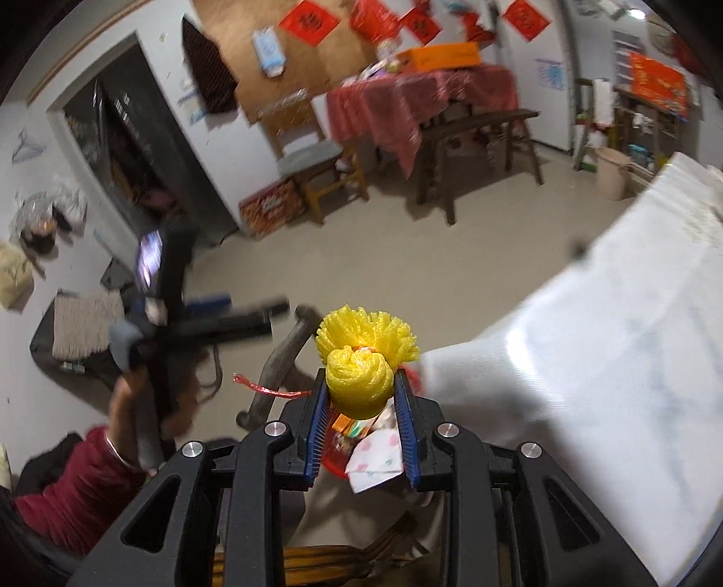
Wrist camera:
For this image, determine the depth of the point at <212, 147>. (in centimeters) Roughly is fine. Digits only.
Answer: 145
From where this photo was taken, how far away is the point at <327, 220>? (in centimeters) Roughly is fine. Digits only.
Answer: 176
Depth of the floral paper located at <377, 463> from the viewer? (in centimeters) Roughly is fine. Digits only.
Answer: 36
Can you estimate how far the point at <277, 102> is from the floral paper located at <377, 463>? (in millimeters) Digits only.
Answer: 2047
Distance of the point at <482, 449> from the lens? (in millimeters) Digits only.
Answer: 69
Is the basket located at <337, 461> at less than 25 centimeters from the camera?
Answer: no
